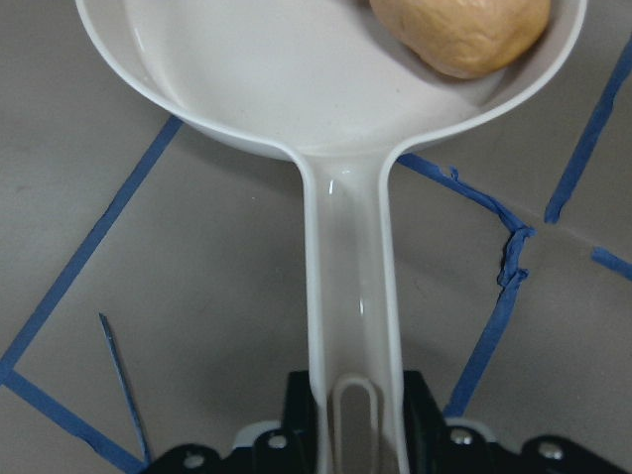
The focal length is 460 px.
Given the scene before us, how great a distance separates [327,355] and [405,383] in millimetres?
26

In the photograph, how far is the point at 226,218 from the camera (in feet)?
0.95

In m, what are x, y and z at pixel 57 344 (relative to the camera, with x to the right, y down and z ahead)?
(-0.155, 0.065, 0.275)

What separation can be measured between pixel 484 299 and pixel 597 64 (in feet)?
0.58

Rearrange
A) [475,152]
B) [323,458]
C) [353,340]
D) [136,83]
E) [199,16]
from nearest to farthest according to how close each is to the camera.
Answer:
[323,458]
[353,340]
[136,83]
[199,16]
[475,152]

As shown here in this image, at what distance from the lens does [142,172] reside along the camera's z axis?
300mm

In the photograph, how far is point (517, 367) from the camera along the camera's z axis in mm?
258

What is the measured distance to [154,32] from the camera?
0.22 meters

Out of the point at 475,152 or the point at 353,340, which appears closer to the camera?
the point at 353,340

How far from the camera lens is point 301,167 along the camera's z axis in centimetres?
16.0

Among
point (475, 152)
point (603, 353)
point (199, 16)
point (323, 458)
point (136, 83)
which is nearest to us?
point (323, 458)

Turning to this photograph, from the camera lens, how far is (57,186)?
30.1 cm

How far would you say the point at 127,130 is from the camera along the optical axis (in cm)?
30.8

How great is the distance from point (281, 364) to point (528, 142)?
0.676 ft

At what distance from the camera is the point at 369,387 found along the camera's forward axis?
146mm

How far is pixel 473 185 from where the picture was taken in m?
0.29

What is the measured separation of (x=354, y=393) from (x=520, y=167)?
0.677ft

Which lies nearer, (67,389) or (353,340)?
(353,340)

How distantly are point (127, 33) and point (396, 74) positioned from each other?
0.418ft

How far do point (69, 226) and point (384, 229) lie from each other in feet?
0.75

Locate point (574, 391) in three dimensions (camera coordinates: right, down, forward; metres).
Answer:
(0.144, 0.086, 0.254)

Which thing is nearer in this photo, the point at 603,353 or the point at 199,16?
the point at 199,16

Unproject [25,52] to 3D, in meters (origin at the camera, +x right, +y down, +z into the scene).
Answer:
(-0.207, -0.132, 0.328)
